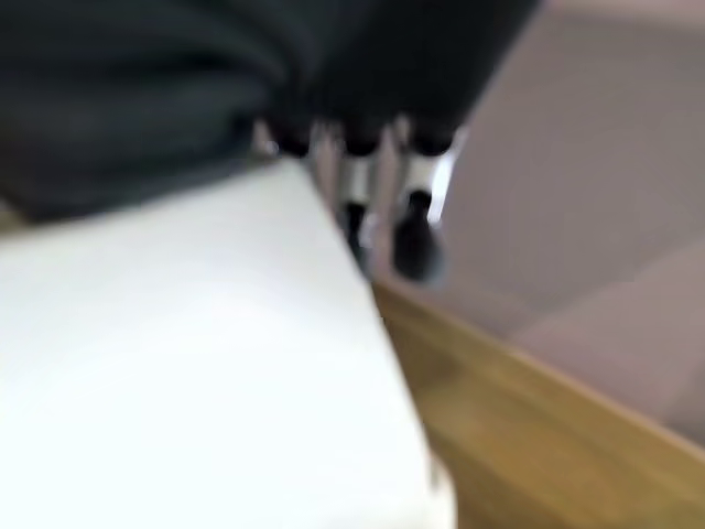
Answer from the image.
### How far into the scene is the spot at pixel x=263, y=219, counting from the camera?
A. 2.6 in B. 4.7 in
A.

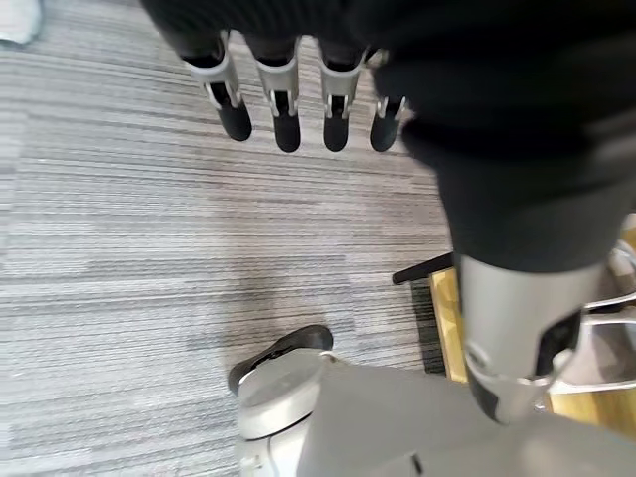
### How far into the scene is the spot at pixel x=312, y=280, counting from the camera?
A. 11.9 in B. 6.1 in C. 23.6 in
C.

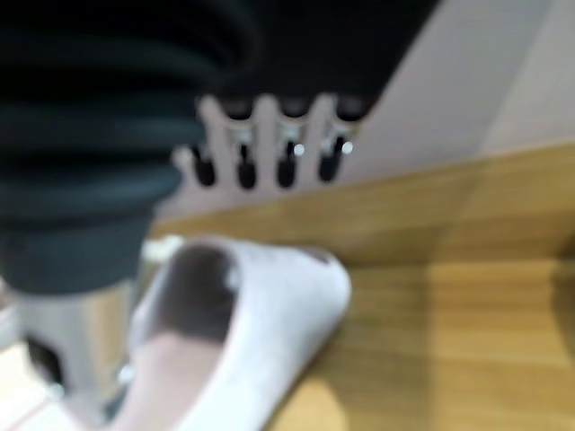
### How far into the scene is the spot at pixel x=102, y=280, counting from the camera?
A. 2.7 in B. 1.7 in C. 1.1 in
A.

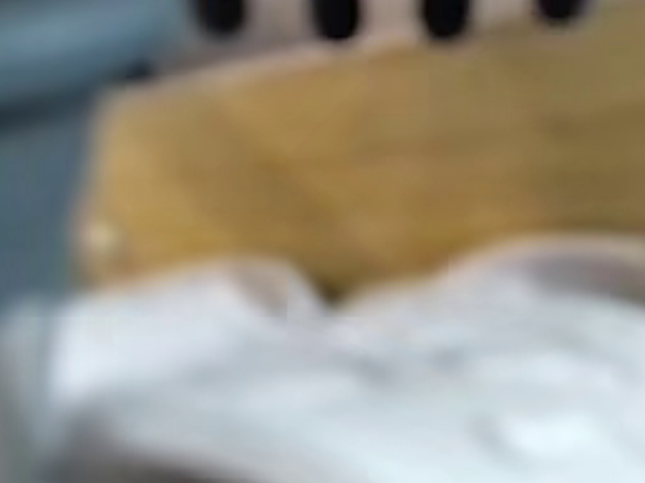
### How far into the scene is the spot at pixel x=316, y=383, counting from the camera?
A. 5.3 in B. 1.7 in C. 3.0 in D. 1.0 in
A.

